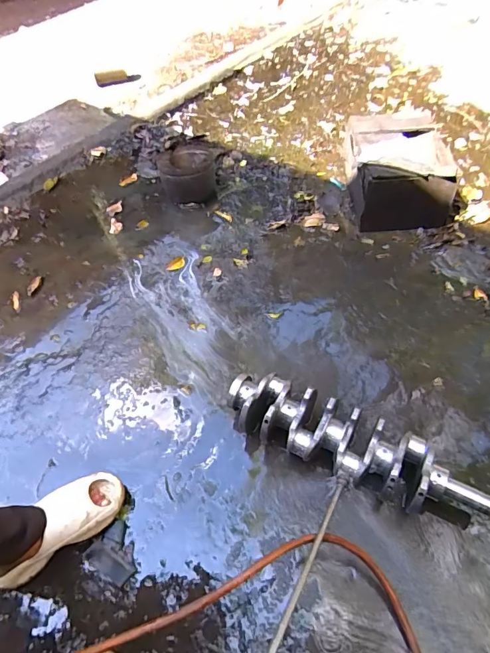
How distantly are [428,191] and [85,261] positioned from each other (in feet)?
3.732

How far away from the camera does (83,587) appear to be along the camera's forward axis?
2.604 ft

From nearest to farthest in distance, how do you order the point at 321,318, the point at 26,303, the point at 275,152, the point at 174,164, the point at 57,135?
the point at 321,318 → the point at 26,303 → the point at 174,164 → the point at 275,152 → the point at 57,135

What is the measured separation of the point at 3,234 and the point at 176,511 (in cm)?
129.3

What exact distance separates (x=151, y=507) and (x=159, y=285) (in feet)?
2.239

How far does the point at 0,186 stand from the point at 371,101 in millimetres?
1718

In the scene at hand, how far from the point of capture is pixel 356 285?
122.1 centimetres

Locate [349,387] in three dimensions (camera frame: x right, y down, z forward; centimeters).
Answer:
(26.1, 15.3, 101.0)

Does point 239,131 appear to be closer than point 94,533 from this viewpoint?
No

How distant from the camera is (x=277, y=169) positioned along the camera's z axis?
1670 millimetres

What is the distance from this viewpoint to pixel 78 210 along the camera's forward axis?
1.621 meters

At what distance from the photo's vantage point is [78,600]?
30.81 inches

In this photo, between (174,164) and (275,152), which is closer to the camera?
(174,164)

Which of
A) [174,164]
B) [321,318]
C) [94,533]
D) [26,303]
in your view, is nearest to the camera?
[94,533]

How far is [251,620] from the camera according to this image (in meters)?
0.739

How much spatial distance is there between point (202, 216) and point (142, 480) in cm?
99.6

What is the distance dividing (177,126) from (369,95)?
94.8cm

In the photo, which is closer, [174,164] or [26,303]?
[26,303]

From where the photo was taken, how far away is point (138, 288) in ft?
4.295

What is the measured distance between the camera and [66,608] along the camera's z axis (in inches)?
31.05

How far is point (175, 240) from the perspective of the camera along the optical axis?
1404 mm

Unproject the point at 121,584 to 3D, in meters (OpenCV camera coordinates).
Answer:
(-0.238, 0.498, 0.781)

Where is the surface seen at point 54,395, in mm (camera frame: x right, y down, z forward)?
(-509, 184, 1082)
